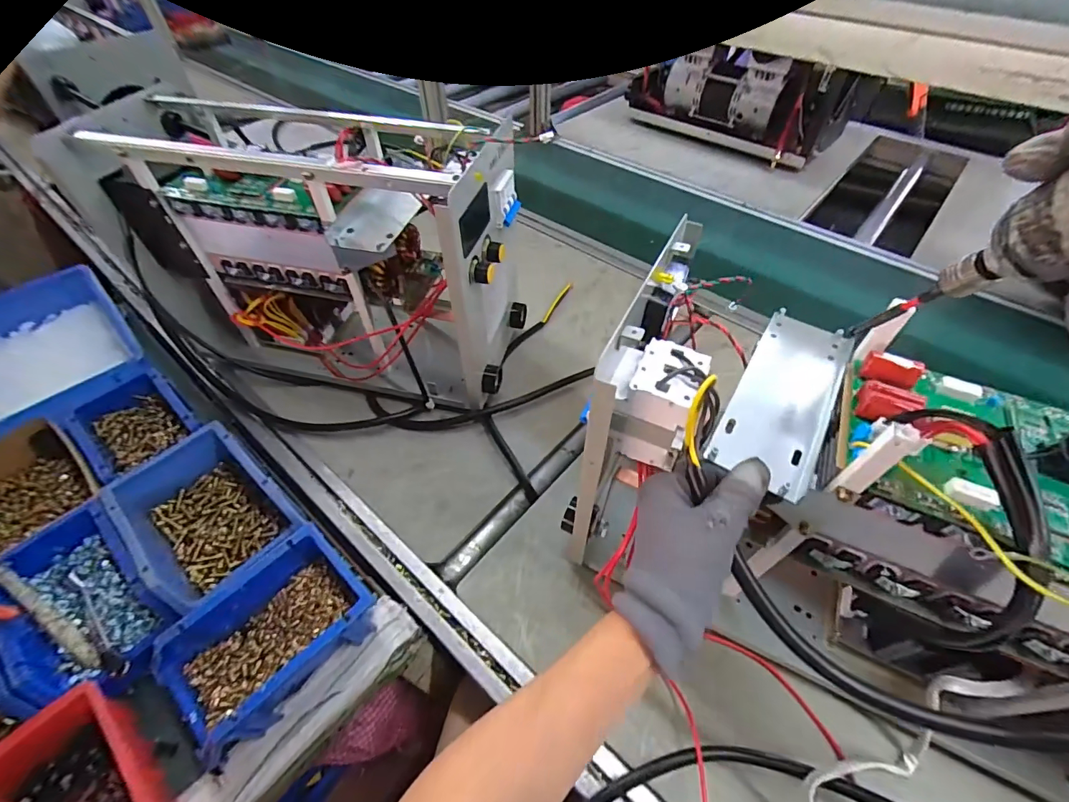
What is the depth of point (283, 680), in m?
0.361
